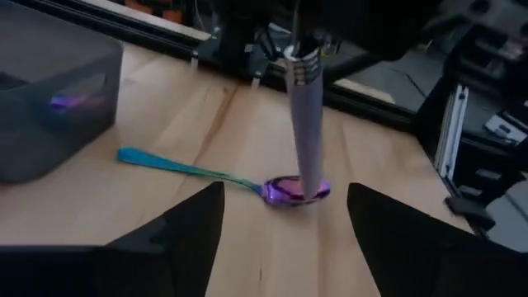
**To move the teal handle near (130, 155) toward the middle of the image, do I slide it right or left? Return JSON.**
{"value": "right"}

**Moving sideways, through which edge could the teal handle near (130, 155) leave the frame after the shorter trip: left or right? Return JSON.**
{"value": "left"}

